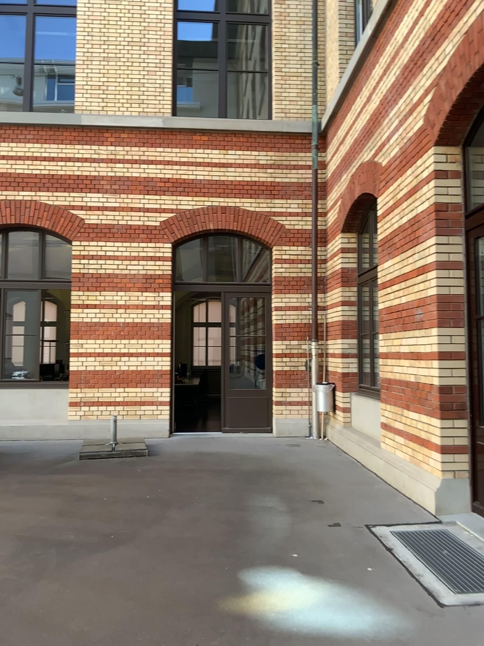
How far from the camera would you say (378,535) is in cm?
395

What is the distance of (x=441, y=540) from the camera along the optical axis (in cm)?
386

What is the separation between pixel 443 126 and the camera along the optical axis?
461 cm

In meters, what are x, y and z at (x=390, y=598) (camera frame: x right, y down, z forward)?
(0.82, 1.53, 2.97)

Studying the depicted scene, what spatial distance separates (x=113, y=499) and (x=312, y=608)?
2.56 metres

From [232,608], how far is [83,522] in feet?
6.07

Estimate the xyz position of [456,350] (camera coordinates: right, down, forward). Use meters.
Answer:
(1.79, 0.25, 4.51)

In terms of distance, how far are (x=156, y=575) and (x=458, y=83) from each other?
418cm

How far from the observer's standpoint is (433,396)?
478cm

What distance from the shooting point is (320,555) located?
360 centimetres

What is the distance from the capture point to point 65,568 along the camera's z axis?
344 centimetres

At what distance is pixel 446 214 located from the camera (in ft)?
15.3

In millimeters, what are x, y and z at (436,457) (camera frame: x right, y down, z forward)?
(1705, 1197, 4750)

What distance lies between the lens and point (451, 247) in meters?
4.59

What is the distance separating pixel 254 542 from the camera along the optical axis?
12.6 ft
